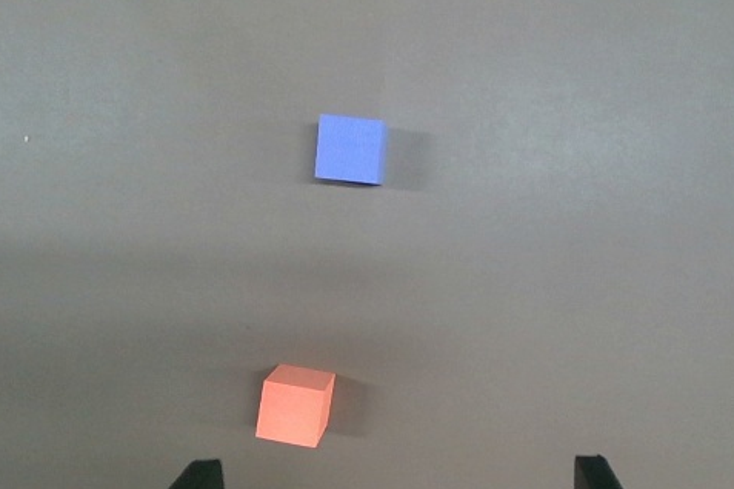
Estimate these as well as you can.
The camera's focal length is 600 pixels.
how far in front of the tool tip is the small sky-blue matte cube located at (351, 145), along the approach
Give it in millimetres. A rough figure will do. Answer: 416 millimetres
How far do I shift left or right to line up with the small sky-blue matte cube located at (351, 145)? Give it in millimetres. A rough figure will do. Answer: 68 millimetres left
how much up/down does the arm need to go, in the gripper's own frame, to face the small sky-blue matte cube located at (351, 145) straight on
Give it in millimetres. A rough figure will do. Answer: 113 millimetres up
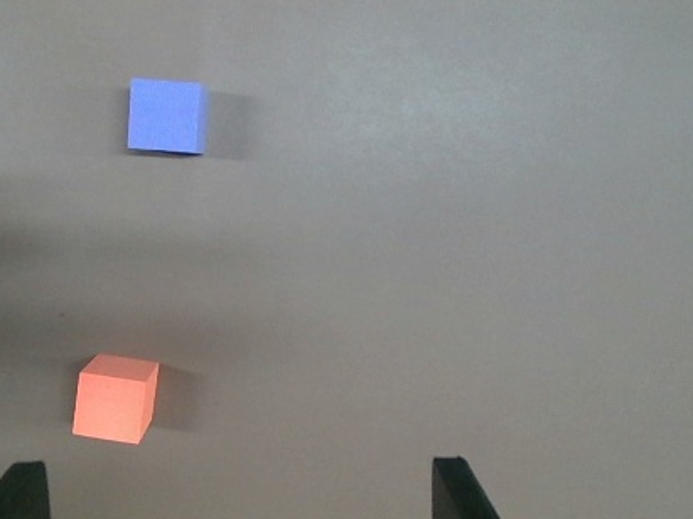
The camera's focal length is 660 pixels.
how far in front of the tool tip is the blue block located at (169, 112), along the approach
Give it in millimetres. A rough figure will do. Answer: 415 millimetres
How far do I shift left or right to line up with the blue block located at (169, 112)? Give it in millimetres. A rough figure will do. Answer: 84 millimetres left
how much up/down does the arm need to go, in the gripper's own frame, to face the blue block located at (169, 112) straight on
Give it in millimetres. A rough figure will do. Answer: 117 millimetres up
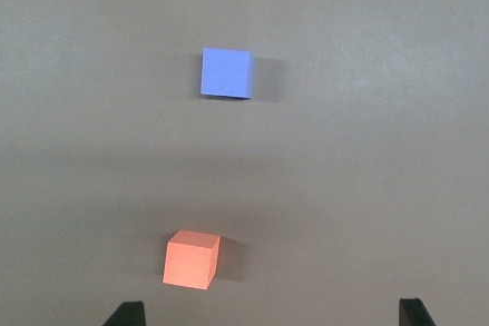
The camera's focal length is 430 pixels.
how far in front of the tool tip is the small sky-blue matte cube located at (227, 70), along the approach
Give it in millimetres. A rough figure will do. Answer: 415 millimetres
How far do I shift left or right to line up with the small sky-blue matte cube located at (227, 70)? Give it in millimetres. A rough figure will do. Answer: 81 millimetres left
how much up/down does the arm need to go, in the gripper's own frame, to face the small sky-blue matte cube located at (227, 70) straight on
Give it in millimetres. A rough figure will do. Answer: 117 millimetres up
